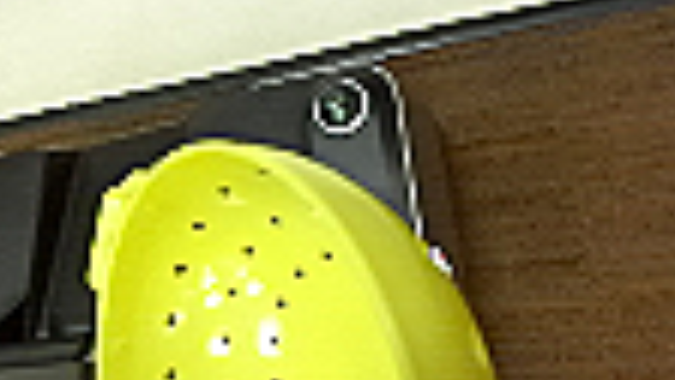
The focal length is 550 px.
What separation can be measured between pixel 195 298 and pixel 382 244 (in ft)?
0.304

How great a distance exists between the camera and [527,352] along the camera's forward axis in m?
0.674

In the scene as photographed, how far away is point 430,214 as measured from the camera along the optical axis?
1.605 feet

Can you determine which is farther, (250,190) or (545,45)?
(545,45)

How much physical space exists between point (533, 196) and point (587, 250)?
94mm

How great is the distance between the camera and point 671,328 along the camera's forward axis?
0.640 metres

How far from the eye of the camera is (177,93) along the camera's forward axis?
38.44 inches

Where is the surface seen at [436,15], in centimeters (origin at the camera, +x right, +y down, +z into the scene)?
(15.1, -26.6, 83.0)

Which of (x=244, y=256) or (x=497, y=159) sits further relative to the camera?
(x=497, y=159)

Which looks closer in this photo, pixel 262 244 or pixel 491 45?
pixel 262 244

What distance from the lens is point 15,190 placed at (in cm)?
63.1

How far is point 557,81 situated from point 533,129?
75 mm

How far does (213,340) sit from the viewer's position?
0.206 meters

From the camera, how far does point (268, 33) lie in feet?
3.038

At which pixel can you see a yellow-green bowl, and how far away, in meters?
[280, 316], 0.199 meters

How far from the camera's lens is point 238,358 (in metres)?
0.203

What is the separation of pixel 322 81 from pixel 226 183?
368 millimetres

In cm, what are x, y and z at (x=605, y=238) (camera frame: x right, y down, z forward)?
(33.6, 6.1, 67.8)
